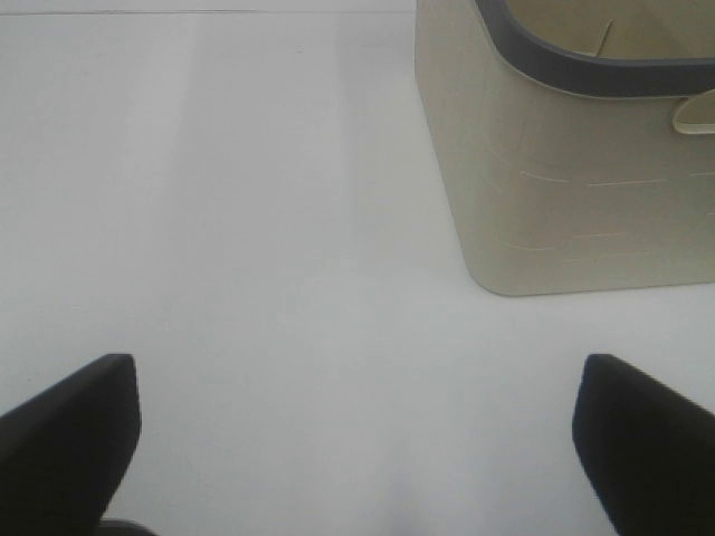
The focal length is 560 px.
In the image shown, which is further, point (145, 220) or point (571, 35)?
point (571, 35)

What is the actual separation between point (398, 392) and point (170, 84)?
0.42 metres

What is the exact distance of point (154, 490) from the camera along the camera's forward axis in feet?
1.10

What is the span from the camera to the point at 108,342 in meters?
0.40

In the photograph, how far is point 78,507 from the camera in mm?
97

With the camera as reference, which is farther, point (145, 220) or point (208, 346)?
point (145, 220)

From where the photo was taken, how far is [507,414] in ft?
1.20

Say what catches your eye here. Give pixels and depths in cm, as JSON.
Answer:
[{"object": "beige bin", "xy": [570, 190], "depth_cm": 32.2}]

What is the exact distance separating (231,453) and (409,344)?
5.44 inches

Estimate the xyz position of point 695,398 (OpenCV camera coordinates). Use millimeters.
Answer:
(223, 99, 374)

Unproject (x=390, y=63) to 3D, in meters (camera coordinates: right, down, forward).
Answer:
(0.037, -0.207, 0.626)

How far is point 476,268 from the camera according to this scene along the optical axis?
1.377ft

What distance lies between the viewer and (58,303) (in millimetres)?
421

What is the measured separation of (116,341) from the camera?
40.1 centimetres

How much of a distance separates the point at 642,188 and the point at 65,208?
1.456 ft

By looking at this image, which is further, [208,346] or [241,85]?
[241,85]

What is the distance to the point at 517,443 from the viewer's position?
354 millimetres

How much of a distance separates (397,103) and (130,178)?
271mm
